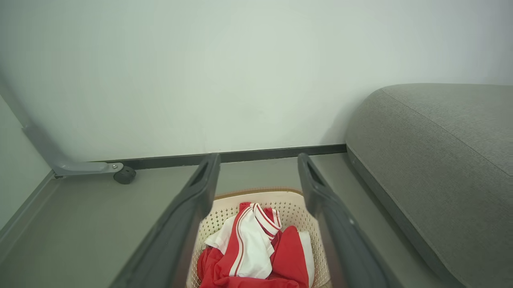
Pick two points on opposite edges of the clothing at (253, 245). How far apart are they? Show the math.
True span ≈ 23.8 cm
Endpoints: (207, 245), (310, 245)
Span in pixels = 310 - 207 = 103 px
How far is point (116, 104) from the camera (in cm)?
53.8
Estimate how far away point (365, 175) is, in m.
0.623
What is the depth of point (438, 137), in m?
0.411
